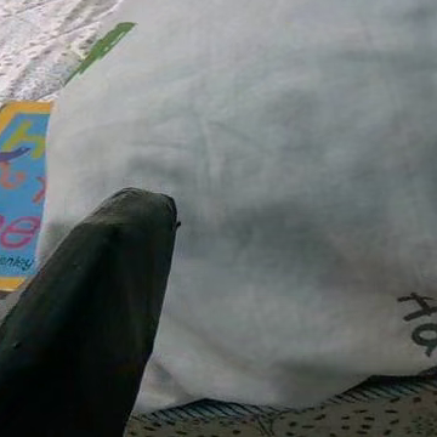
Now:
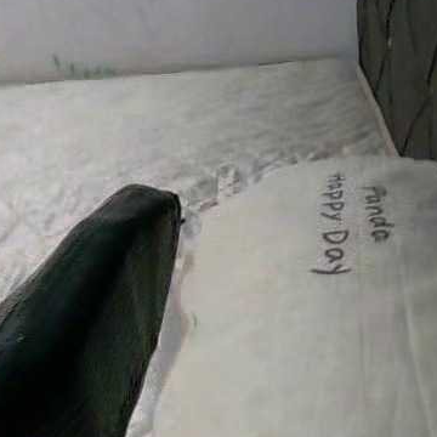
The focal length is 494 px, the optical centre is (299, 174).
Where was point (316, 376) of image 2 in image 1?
out of view
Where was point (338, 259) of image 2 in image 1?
out of view
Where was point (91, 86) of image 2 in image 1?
out of view
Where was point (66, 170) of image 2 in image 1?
out of view
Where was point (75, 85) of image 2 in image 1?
out of view
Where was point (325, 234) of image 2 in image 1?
out of view
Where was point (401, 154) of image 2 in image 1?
out of view
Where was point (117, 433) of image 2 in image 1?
on the gripper
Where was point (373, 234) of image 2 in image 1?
out of view
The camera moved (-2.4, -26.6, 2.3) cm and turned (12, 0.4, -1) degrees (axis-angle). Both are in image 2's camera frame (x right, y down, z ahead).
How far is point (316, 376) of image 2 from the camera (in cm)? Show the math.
Match in image 1: out of view, so can't triangulate
Depth ≈ 31.1 cm
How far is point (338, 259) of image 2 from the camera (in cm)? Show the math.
Match in image 1: out of view, so can't triangulate
Depth ≈ 39.4 cm
